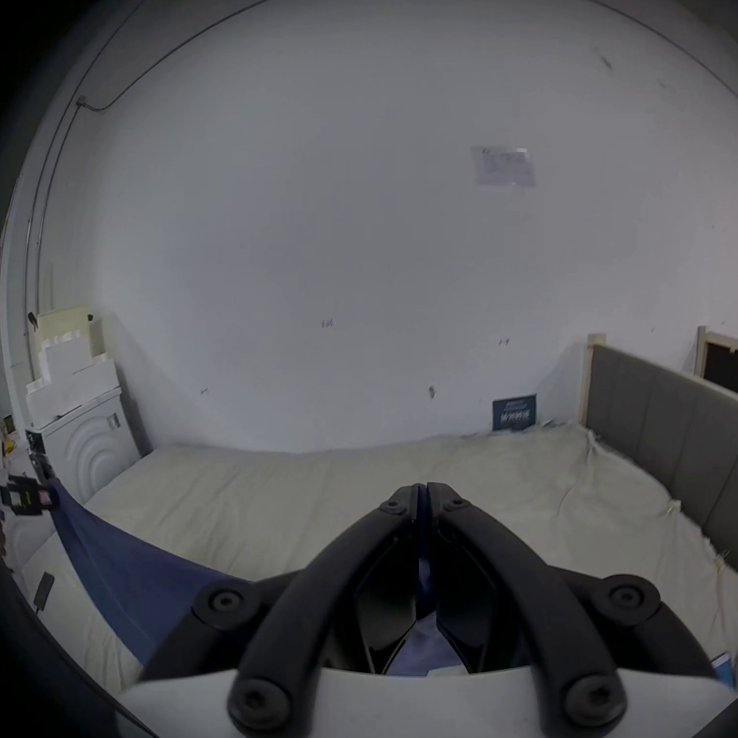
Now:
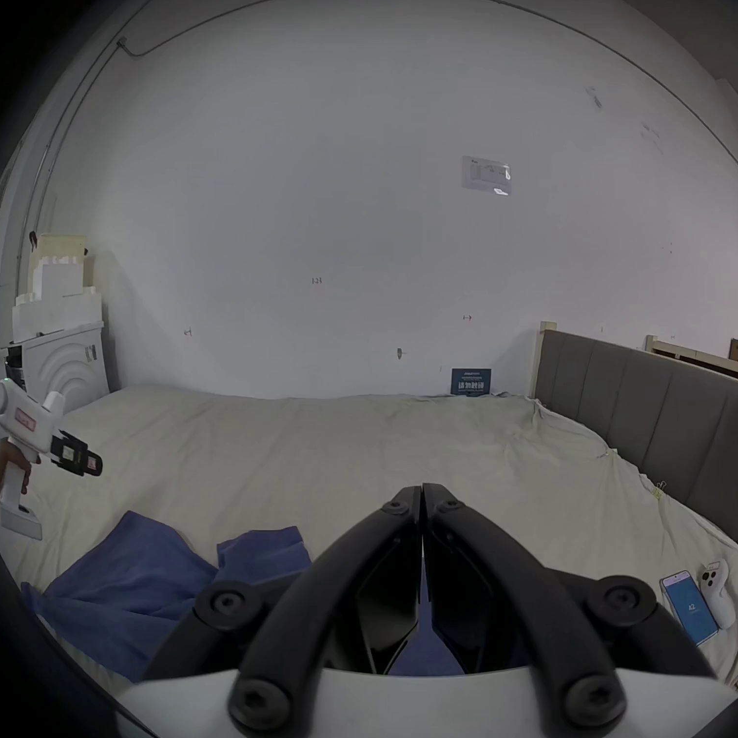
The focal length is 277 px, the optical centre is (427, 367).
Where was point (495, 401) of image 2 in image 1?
[544, 437]
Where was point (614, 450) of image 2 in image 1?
[677, 504]
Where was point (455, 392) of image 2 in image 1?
[497, 427]
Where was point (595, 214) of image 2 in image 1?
[631, 196]
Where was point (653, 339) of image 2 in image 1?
[705, 330]
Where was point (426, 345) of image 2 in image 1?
[460, 379]
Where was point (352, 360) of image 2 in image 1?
[380, 405]
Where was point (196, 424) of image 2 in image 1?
[224, 499]
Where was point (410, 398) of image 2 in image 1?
[449, 442]
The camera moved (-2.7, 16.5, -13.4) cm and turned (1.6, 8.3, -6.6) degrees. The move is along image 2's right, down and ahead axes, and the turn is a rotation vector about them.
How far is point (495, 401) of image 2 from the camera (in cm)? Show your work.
Same point in image 1: (544, 437)
Lens distortion: too large to triangulate
Depth by eye ≈ 105.5 cm
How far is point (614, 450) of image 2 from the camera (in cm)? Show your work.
Same point in image 1: (677, 504)
Lens distortion: too large to triangulate
Depth by eye ≈ 60.9 cm
